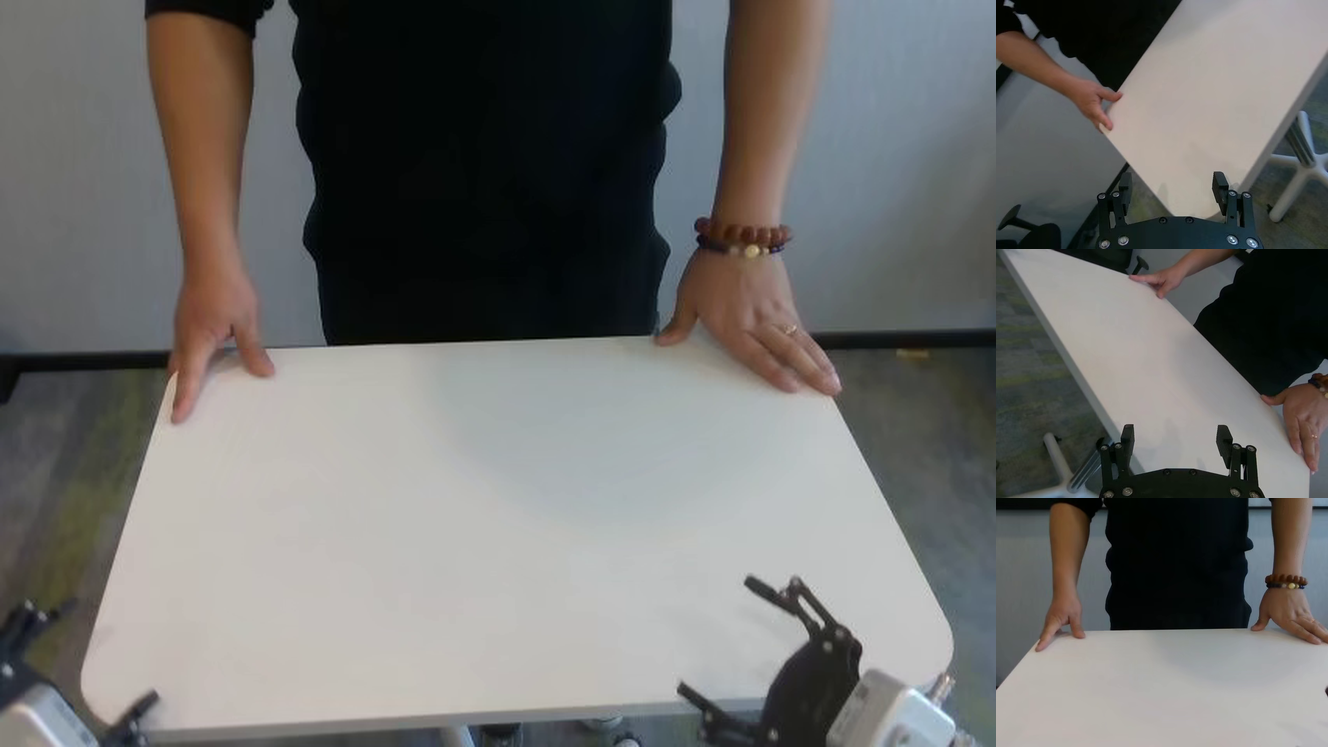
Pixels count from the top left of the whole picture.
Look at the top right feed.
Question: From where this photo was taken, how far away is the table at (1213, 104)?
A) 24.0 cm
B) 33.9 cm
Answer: A)

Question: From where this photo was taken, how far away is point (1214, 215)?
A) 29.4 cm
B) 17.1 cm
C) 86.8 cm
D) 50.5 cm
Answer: B)

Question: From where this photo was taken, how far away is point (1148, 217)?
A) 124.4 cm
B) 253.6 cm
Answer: A)

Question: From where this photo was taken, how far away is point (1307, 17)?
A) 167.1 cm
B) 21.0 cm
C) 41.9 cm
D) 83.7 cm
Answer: B)

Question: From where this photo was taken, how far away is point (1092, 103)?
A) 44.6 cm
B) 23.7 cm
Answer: A)

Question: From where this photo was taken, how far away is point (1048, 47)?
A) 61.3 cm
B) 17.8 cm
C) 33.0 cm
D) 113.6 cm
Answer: D)

